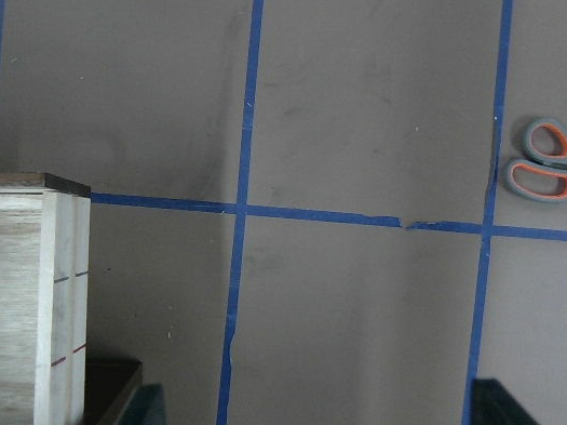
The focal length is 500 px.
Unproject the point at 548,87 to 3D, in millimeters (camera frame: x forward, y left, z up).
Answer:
(480, -252, 119)

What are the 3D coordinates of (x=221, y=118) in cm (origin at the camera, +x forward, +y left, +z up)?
(47.1, 5.8, 8.9)

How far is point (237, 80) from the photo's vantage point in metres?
0.470

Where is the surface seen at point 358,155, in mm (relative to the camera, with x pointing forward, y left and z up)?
(477, -71, 54)

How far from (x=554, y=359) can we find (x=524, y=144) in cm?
21.1

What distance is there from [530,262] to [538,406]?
0.142m

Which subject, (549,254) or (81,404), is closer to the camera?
(81,404)

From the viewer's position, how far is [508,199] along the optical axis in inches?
19.03

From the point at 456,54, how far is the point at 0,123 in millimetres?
434

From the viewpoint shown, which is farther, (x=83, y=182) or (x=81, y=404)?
(x=83, y=182)

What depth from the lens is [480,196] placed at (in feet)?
1.582

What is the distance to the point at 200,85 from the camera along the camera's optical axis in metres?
0.469

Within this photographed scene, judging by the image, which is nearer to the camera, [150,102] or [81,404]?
[81,404]

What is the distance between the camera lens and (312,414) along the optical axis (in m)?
0.486

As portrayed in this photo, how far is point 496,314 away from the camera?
0.488 meters

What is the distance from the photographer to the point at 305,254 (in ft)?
1.573

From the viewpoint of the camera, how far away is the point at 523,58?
47.8 centimetres

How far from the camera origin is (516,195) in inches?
19.01

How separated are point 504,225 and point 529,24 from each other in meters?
0.192

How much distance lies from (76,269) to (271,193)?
19.6cm

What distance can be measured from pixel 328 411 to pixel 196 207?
0.772ft
